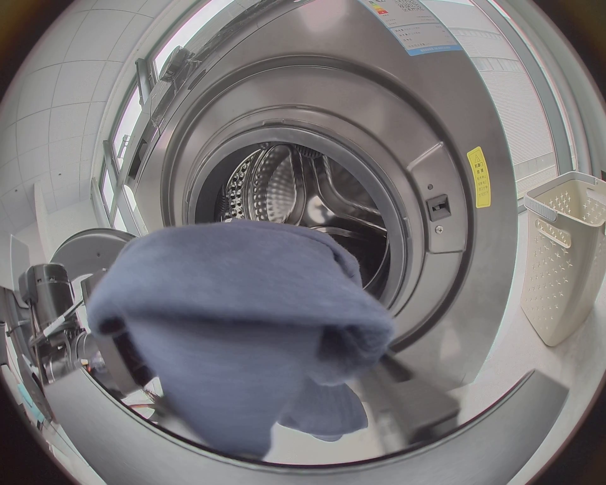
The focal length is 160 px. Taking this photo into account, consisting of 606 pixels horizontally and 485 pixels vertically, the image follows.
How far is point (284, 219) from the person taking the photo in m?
0.50

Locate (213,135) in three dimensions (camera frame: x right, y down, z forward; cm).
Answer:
(-11.3, -13.3, 16.8)

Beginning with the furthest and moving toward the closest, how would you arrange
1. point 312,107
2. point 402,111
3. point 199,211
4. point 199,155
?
1. point 199,211
2. point 199,155
3. point 312,107
4. point 402,111

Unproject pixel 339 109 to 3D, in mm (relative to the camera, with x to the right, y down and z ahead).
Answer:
(33, -120, 123)

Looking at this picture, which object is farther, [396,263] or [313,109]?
[396,263]

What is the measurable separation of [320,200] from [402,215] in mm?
312

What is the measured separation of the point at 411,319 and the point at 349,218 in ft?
0.99

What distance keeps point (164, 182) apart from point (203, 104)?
0.493ft

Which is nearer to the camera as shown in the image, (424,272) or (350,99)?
(350,99)

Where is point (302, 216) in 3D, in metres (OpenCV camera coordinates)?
(-0.005, -0.072, 0.464)

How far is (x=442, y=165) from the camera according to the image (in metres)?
0.11

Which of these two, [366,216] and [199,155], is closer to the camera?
[199,155]

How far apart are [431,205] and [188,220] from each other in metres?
0.32

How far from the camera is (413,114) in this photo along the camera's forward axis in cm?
10.2

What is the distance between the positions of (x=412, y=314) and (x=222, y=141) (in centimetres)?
31.8

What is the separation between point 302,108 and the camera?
5.16 inches

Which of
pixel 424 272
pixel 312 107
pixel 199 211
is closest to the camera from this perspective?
pixel 312 107

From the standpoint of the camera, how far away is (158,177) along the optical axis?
217 millimetres

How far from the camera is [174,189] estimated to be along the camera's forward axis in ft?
0.72

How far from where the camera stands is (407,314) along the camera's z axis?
7.11 inches

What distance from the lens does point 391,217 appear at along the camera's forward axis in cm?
14.4

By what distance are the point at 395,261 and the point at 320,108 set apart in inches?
6.67

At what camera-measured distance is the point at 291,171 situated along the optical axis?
1.451ft
